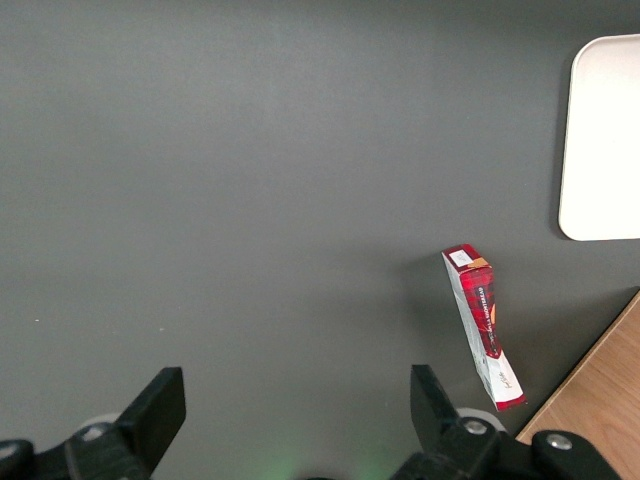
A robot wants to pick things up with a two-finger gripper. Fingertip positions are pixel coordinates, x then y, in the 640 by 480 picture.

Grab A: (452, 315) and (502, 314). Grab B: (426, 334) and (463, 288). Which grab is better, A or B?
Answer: A

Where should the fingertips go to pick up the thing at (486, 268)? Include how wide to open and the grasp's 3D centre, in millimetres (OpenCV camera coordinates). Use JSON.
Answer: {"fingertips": [[469, 340], [501, 331]], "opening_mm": 43, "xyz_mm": [216, 121, 514]}

